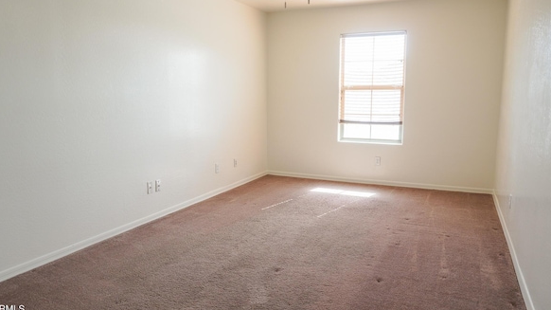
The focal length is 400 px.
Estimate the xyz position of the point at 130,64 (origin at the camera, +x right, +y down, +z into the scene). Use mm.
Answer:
(-1374, -850, 3757)

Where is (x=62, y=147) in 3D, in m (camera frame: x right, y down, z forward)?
(-1.70, -0.06, 3.16)

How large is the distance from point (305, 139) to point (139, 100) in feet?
9.91

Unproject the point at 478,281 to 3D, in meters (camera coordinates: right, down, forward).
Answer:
(1.41, 0.88, 2.80)

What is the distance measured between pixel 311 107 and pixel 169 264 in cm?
376

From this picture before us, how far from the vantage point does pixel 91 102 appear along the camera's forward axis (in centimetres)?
339

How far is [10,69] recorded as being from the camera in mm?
2761

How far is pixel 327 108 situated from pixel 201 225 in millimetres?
2958

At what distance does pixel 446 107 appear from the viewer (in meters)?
5.41

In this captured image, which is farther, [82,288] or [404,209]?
[404,209]

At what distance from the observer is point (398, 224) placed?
4.06 meters

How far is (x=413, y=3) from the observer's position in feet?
17.7

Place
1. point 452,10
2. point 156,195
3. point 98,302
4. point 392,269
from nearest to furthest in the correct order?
point 98,302
point 392,269
point 156,195
point 452,10

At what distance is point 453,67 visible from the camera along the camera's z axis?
5300 mm

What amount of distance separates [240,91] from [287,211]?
2071 millimetres

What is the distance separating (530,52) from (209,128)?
343 cm

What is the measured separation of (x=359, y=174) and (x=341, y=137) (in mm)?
627

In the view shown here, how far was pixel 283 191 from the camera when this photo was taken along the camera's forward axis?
17.8 feet

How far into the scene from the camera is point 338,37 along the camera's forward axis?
588 cm

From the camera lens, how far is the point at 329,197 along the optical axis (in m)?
5.13

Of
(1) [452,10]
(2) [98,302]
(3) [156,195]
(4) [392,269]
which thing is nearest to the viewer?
(2) [98,302]

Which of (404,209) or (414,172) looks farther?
(414,172)

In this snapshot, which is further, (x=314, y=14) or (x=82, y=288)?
(x=314, y=14)
